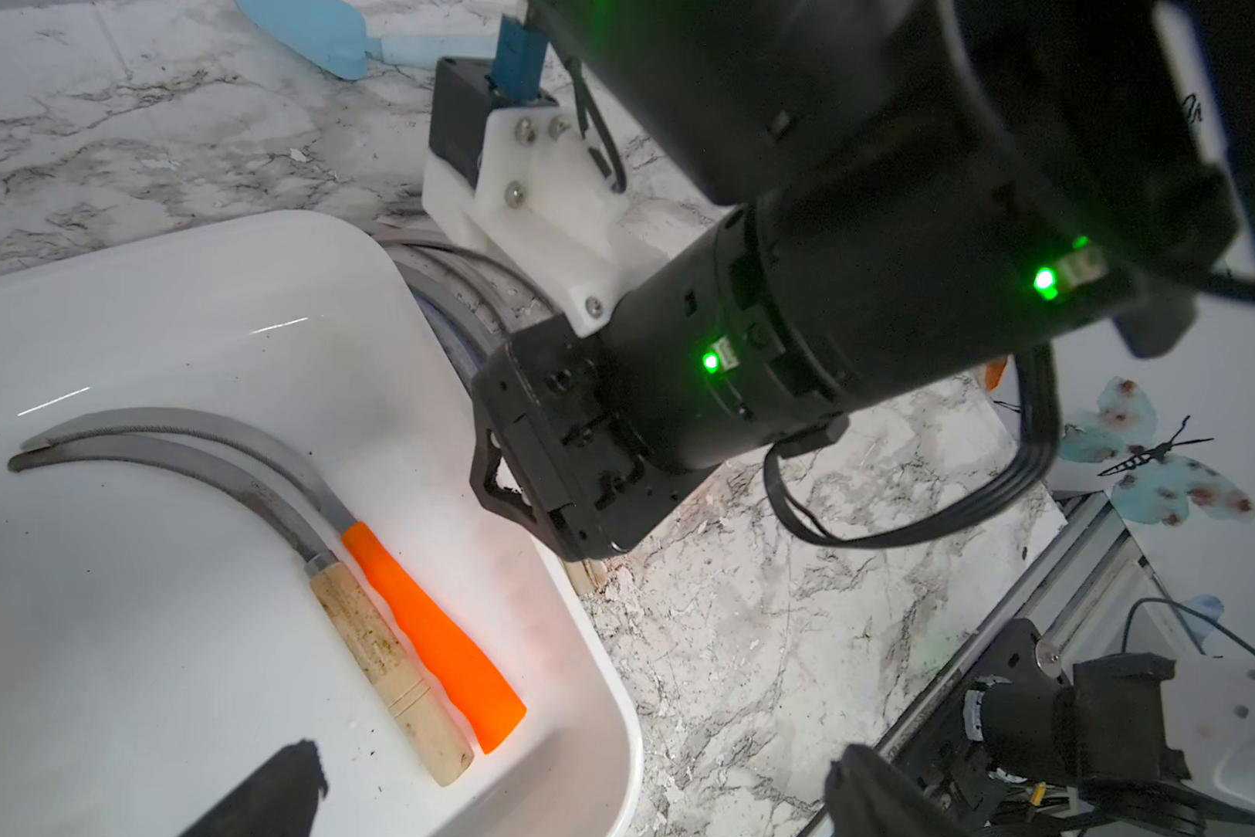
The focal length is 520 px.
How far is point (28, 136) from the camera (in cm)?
32.4
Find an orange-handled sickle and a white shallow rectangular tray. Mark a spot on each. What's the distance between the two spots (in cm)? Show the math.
Orange-handled sickle: at (478, 689), depth ≈ 30.0 cm
White shallow rectangular tray: at (92, 648), depth ≈ 26.1 cm
Offset across the image ≈ 19.2 cm
Depth offset = 30.0 - 26.1 = 3.9 cm
Distance = sqrt(offset across the image^2 + depth offset^2) = sqrt(19.2^2 + 3.9^2) = 19.6 cm
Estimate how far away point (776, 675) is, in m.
0.38
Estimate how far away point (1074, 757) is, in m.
0.34
